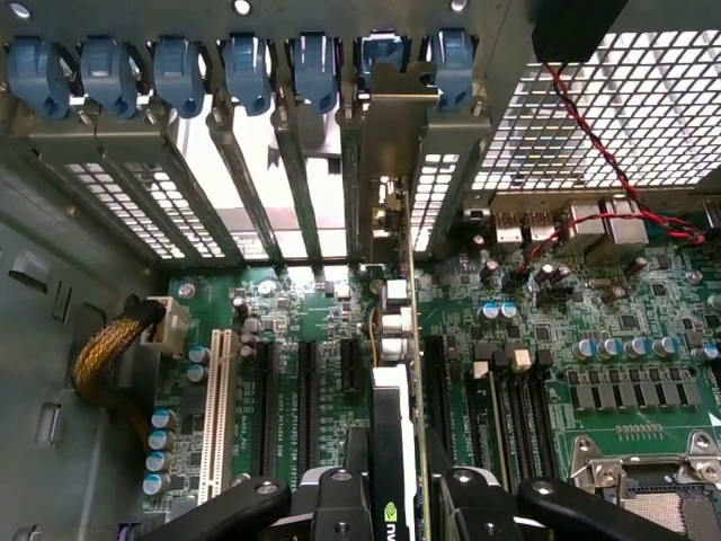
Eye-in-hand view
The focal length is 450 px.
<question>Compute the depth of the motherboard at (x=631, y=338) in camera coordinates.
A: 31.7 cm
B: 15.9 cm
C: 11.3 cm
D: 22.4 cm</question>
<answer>D</answer>
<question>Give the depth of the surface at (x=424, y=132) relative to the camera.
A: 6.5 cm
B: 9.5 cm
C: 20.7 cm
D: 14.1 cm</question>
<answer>D</answer>
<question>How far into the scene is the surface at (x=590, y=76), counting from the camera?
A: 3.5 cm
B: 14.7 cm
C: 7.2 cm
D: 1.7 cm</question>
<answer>B</answer>
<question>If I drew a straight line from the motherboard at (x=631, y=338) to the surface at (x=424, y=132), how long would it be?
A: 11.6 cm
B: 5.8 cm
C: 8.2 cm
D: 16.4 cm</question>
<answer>D</answer>
